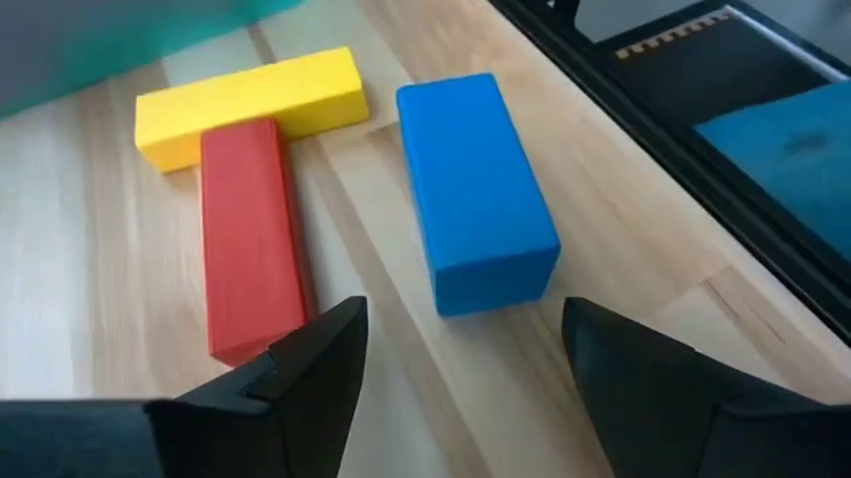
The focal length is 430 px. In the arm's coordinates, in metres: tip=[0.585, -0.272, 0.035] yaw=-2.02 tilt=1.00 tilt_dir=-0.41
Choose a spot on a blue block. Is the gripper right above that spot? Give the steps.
Blue block: at (472, 187)
Where the gripper would land: (469, 318)
Offset right in the picture ≈ 0.003 m
Offset up in the picture ≈ 0.021 m
Picture right, in the arm's axes = (cos(yaw), sin(yaw)) = (cos(-2.02), sin(-2.02)) = (-0.434, -0.901)
Picture up, in the arm's axes = (-sin(yaw), cos(yaw)) = (0.901, -0.434)
Move = offset right × picture right + offset up × picture up = 0.003 × (-0.434, -0.901) + 0.021 × (0.901, -0.434) = (0.018, -0.012) m
New position = tip + move = (0.585, -0.272) + (0.018, -0.012) = (0.603, -0.284) m
Length of the move = √(0.018² + (-0.012)²) = 0.022 m
Lined up (within 0.02 m)? 0.022 ≥ 0.02, so no
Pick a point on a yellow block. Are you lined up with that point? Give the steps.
Yellow block: at (254, 104)
Where the gripper would land: (469, 318)
Offset right in the picture ≈ -0.067 m
Offset up in the picture ≈ 0.071 m
Picture right, in the arm's axes = (cos(yaw), sin(yaw)) = (cos(-2.02), sin(-2.02)) = (-0.434, -0.901)
Picture up, in the arm's axes = (-sin(yaw), cos(yaw)) = (0.901, -0.434)
Move = offset right × picture right + offset up × picture up = -0.067 × (-0.434, -0.901) + 0.071 × (0.901, -0.434) = (0.093, 0.030) m
New position = tip + move = (0.585, -0.272) + (0.093, 0.030) = (0.678, -0.242) m
Length of the move = √(0.093² + 0.030²) = 0.098 m
Lined up (within 0.02 m)? 0.098 ≥ 0.02, so no
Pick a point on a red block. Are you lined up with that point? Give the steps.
Red block: at (250, 239)
Where the gripper would land: (469, 318)
Offset right in the picture ≈ -0.057 m
Offset up in the picture ≈ 0.020 m
Picture right, in the arm's axes = (cos(yaw), sin(yaw)) = (cos(-2.02), sin(-2.02)) = (-0.434, -0.901)
Picture up, in the arm's axes = (-sin(yaw), cos(yaw)) = (0.901, -0.434)
Move = offset right × picture right + offset up × picture up = -0.057 × (-0.434, -0.901) + 0.020 × (0.901, -0.434) = (0.043, 0.043) m
New position = tip + move = (0.585, -0.272) + (0.043, 0.043) = (0.628, -0.229) m
Length of the move = √(0.043² + 0.043²) = 0.061 m
Lined up (within 0.02 m)? 0.061 ≥ 0.02, so no
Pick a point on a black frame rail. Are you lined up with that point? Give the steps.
Black frame rail: at (692, 174)
Where the gripper would land: (469, 318)
Offset right in the picture ≈ 0.076 m
Offset up in the picture ≈ 0.051 m
Picture right, in the arm's axes = (cos(yaw), sin(yaw)) = (cos(-2.02), sin(-2.02)) = (-0.434, -0.901)
Picture up, in the arm's axes = (-sin(yaw), cos(yaw)) = (0.901, -0.434)
Move = offset right × picture right + offset up × picture up = 0.076 × (-0.434, -0.901) + 0.051 × (0.901, -0.434) = (0.013, -0.091) m
New position = tip + move = (0.585, -0.272) + (0.013, -0.091) = (0.598, -0.363) m
Length of the move = √(0.013² + (-0.091)²) = 0.092 m
Lined up (within 0.02 m)? 0.092 ≥ 0.02, so no
